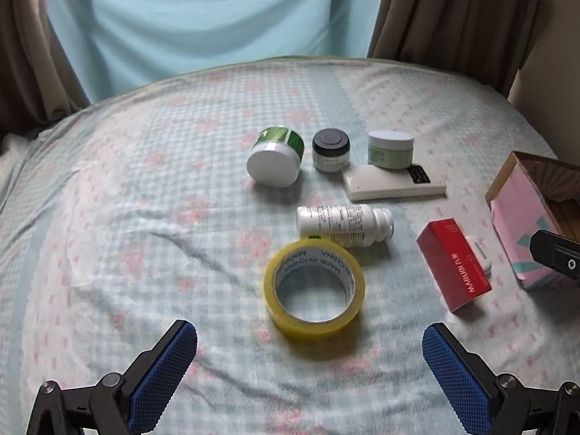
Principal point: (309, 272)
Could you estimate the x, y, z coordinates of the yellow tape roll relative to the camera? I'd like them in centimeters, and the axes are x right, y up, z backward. (1.3, -0.7, -27.5)
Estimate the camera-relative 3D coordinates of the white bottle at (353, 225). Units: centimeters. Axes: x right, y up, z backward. (4.4, 2.3, -27.8)
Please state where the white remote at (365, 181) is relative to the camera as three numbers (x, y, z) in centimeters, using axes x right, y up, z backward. (7.2, 8.7, -34.8)
